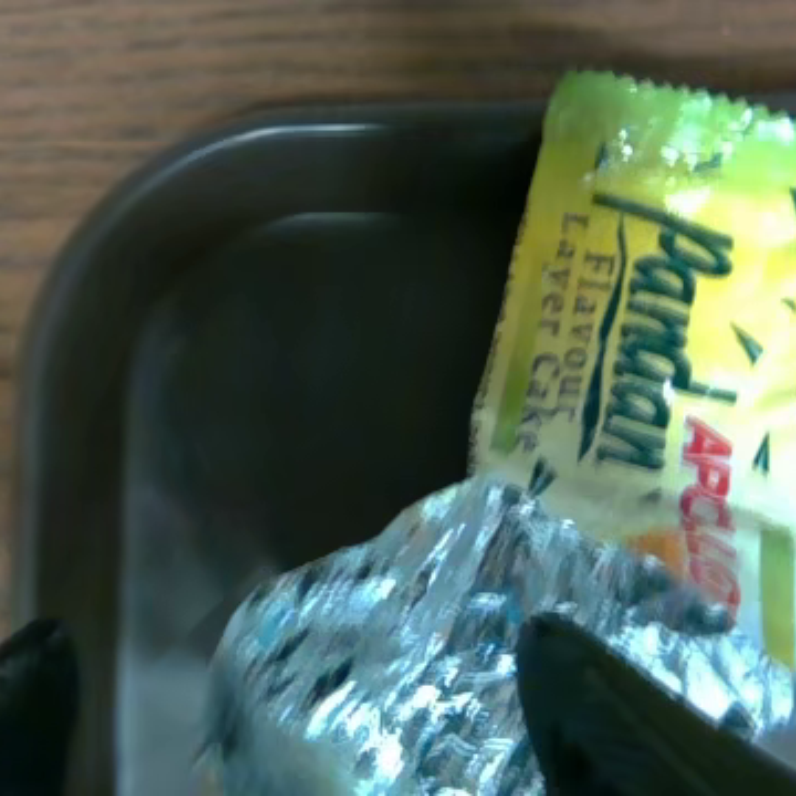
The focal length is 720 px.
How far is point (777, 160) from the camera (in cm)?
10.3
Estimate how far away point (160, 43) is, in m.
0.137
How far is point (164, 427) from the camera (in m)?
0.132
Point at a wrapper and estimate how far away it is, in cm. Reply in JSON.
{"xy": [695, 268], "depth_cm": 10.4}
